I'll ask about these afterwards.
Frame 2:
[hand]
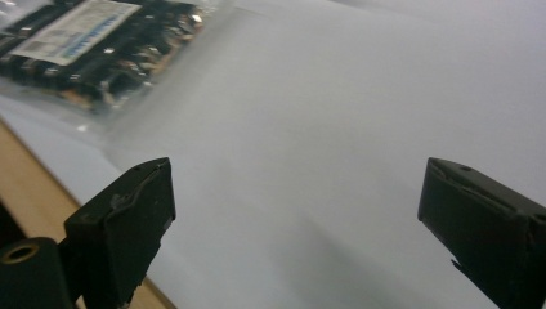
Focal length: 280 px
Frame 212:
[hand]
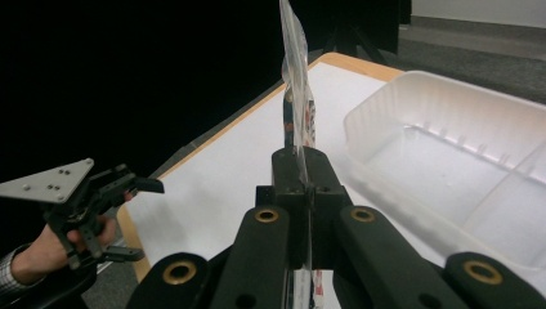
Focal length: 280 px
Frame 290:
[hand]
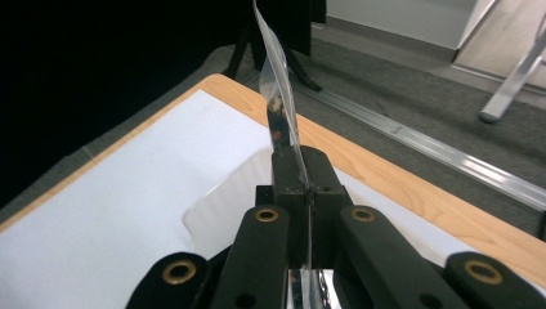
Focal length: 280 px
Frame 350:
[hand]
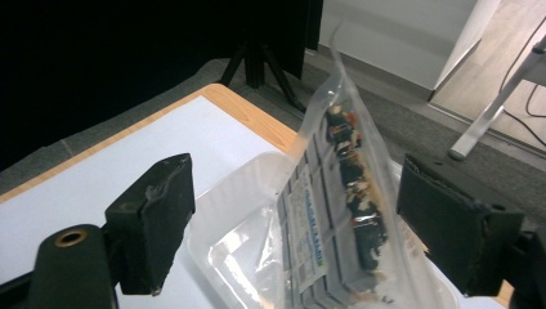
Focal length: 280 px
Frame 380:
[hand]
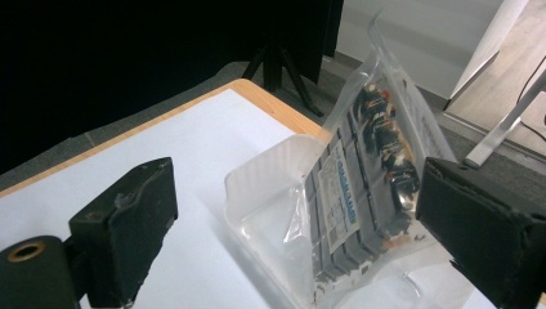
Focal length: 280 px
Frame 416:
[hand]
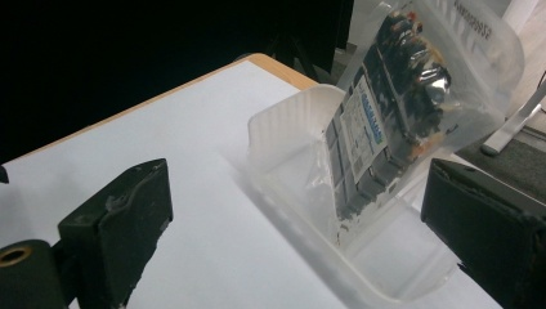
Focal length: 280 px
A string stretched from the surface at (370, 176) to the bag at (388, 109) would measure 5.8 cm.
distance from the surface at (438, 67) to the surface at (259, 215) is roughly 24.0 cm
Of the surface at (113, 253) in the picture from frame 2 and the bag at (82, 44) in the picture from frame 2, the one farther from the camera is the bag at (82, 44) in the picture from frame 2.
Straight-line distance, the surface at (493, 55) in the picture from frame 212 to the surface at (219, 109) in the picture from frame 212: 143.5 cm.
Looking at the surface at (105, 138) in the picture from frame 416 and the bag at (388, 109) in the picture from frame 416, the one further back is the surface at (105, 138) in the picture from frame 416.
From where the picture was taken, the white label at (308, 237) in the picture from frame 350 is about 23.0 cm away.
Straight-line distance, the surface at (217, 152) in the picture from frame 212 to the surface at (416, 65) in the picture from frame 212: 144.1 cm.
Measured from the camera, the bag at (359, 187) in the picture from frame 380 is 22.8 cm away.
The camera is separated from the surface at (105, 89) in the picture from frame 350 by 132.2 cm.
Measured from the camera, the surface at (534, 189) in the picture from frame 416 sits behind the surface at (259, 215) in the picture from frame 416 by 77.9 cm.
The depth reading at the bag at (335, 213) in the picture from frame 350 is 18.8 cm.
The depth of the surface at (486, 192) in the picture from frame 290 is 100.8 cm.
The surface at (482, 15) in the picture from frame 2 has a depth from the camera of 25.7 cm.
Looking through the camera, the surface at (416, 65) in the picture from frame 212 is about 154.2 cm away.
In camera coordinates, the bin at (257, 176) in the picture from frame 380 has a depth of 35.4 cm.
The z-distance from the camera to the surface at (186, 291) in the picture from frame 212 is 5.1 cm.
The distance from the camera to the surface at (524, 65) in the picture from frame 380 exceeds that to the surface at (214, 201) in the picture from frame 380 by 148.4 cm.
